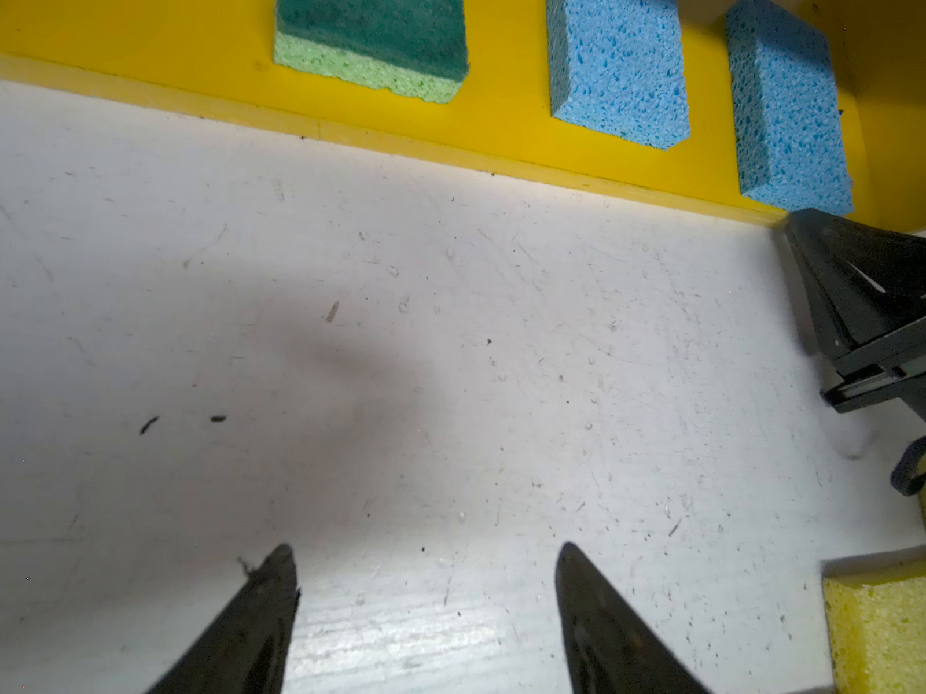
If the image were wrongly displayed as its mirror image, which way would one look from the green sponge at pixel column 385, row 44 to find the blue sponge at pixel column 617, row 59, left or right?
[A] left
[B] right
A
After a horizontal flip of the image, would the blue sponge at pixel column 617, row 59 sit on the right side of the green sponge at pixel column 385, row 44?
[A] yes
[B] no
B
